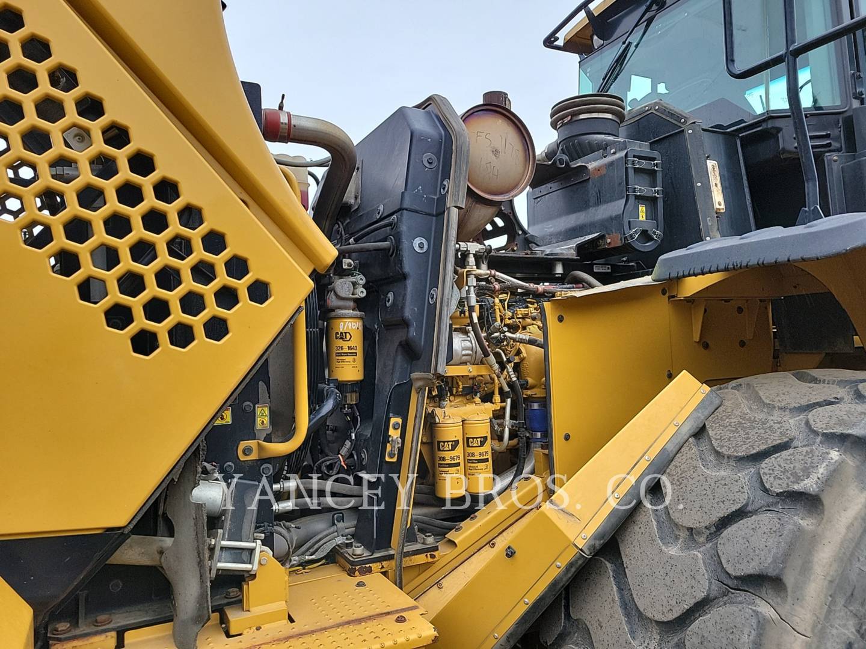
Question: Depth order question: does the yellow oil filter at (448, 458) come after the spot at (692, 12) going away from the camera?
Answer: no

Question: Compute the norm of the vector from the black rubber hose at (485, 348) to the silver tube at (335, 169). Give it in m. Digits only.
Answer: 0.74

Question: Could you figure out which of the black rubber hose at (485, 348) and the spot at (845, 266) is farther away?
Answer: black rubber hose at (485, 348)

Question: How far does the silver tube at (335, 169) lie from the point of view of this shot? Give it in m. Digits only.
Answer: 2.18

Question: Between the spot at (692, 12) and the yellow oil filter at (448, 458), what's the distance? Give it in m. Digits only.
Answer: 1.92

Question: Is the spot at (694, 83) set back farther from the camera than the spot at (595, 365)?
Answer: yes

